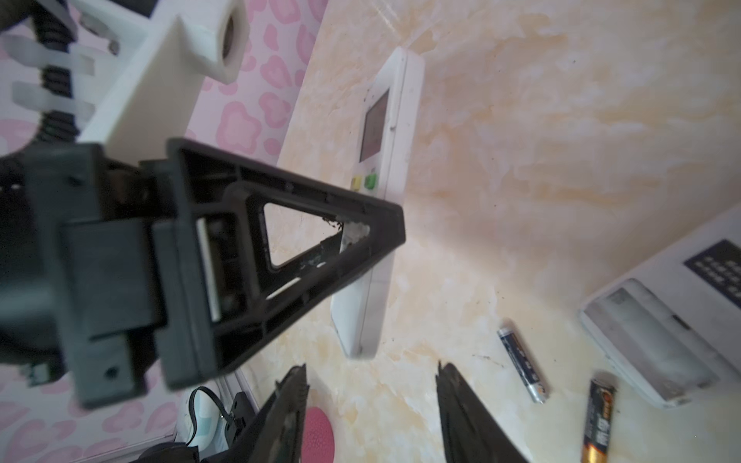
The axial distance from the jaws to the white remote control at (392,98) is 0.073 m.
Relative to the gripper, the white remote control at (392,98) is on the right.
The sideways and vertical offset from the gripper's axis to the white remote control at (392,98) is 0.013 m to the right and 0.085 m up.
